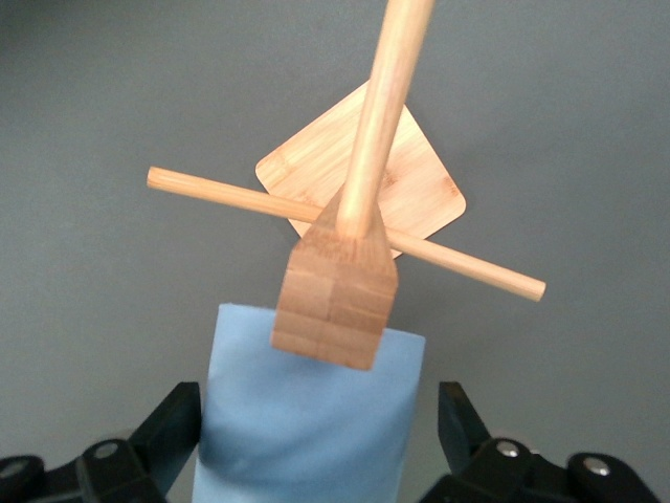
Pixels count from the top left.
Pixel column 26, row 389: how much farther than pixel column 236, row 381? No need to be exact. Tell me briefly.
36cm.
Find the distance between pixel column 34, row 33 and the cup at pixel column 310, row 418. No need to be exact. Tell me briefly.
Approximately 49cm.
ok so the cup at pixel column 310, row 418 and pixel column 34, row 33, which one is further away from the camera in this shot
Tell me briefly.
Probably pixel column 34, row 33.
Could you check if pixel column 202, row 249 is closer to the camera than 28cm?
no
